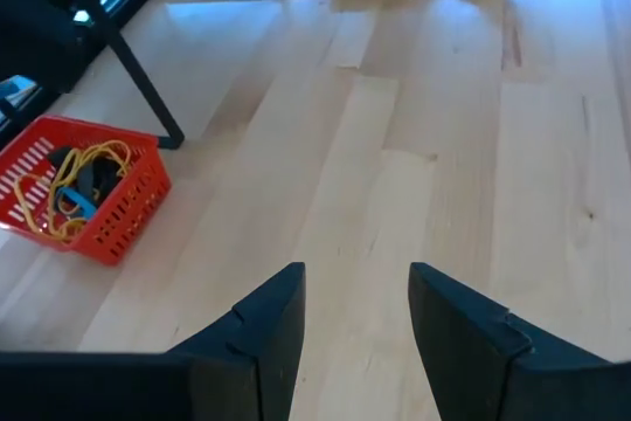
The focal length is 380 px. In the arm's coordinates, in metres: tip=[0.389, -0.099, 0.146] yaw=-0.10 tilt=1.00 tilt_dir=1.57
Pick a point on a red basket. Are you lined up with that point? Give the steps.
Red basket: pixel (67, 204)
Spot straight below the gripper: (375, 394)
Error right in the picture: about -0.258 m
Error up in the picture: about 0.157 m
Picture right, in the arm's axes = (cos(yaw), sin(yaw)) = (cos(-0.10), sin(-0.10)) = (0.995, -0.100)
Picture up, in the arm's axes = (-sin(yaw), cos(yaw)) = (0.100, 0.995)
Move = error right * picture right + error up * picture up = -0.258 * (0.995, -0.100) + 0.157 * (0.100, 0.995) = (-0.241, 0.182) m
Goal = tip + move = (0.389, -0.099) + (-0.241, 0.182) = (0.148, 0.083) m
Distance to move = sqrt((-0.241)^2 + 0.182^2) = 0.302 m
Lined up (within 0.02 m)? 0.302 >= 0.02, so no
